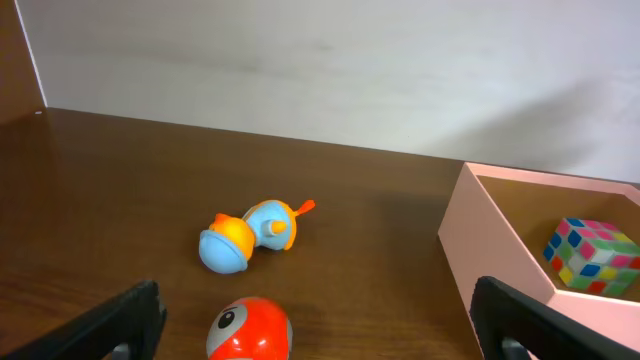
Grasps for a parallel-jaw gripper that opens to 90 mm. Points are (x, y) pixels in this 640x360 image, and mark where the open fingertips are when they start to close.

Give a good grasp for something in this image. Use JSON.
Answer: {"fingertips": [[239, 216], [269, 260]]}

